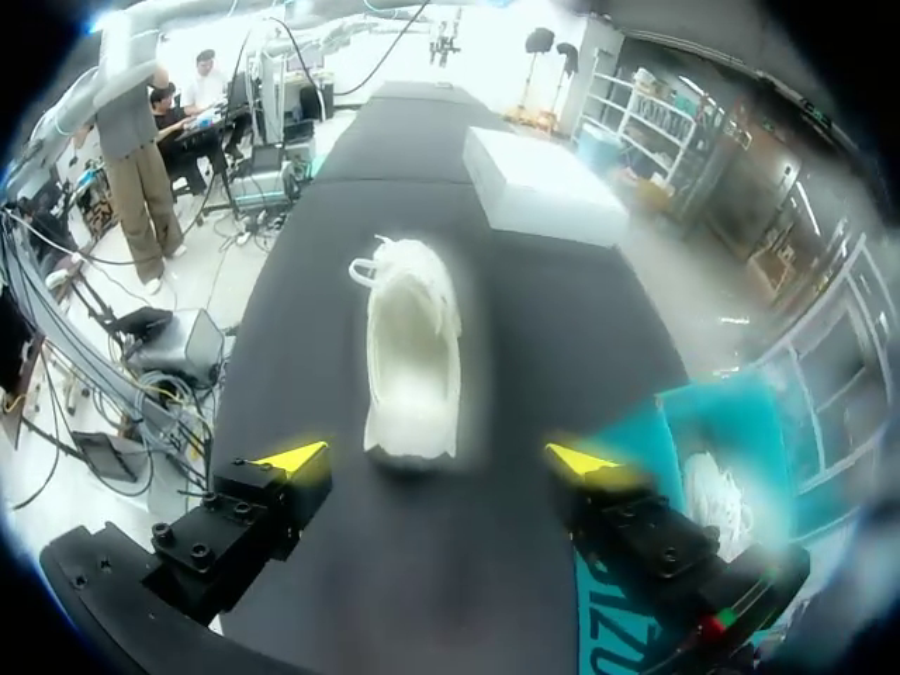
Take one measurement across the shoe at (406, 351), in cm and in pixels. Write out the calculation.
Real span ≈ 8.0 cm
Opposite edges: (366, 355), (458, 347)
Span in pixels = √((458 − 366)² + (355 − 347)²) = 92 px
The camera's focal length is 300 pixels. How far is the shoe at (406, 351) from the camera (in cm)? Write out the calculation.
Distance from the camera = focal length × real span ÷ span in pixels = 300 × 8.0 ÷ 92 = 26.1 cm
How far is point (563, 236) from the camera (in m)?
0.533
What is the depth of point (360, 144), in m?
0.722
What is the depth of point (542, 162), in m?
0.537
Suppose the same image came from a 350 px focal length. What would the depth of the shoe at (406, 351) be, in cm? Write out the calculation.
Distance from the camera = focal length × real span ÷ span in pixels = 350 × 8.0 ÷ 92 = 30.4 cm
